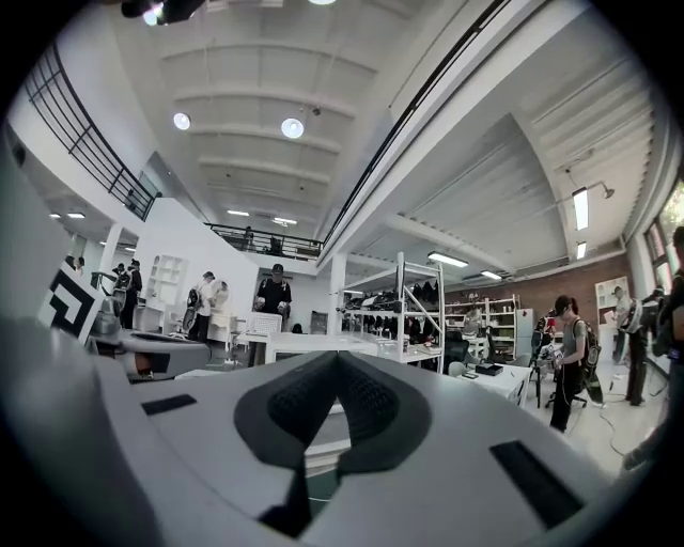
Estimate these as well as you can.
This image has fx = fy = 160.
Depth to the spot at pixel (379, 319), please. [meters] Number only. 2.72
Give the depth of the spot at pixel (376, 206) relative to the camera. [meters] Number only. 1.82
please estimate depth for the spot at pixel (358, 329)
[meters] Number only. 3.32
